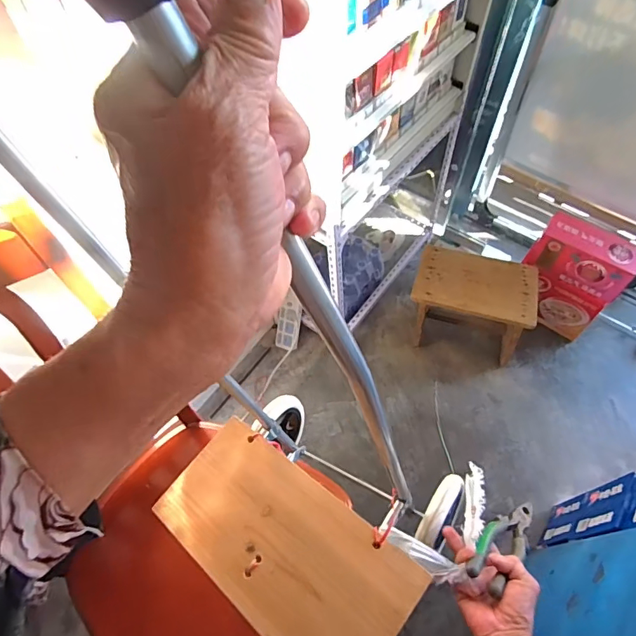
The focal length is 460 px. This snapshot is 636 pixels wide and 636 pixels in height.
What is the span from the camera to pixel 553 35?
1.154 meters

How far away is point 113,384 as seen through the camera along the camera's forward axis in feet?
0.475

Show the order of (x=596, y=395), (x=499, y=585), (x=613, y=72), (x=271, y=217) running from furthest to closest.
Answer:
(x=596, y=395) > (x=613, y=72) > (x=499, y=585) > (x=271, y=217)

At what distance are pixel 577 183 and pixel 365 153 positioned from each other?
753 millimetres

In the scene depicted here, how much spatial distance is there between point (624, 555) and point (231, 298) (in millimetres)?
878

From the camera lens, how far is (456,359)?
1.484 metres

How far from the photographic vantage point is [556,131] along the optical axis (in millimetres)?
1306

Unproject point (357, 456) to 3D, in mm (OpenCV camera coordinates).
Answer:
(119, 409, 1324)

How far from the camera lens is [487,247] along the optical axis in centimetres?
165.7

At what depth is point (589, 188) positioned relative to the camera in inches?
54.08

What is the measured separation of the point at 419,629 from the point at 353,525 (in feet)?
2.500

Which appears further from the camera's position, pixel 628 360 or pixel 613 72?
pixel 628 360

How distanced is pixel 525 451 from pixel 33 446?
1.389m

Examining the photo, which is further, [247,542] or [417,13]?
[417,13]

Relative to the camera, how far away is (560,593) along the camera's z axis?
0.836 meters

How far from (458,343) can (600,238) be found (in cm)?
50.7

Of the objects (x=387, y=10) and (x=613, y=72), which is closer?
(x=387, y=10)

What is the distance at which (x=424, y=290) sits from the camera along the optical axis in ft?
4.252

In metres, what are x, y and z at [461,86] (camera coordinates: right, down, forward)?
(0.380, -0.601, 1.227)

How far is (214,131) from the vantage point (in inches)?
5.12

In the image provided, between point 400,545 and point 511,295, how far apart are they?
2.962 ft

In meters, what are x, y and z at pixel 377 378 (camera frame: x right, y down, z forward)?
(0.194, 0.199, 1.466)

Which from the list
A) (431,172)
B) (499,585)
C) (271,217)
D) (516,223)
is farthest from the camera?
(431,172)
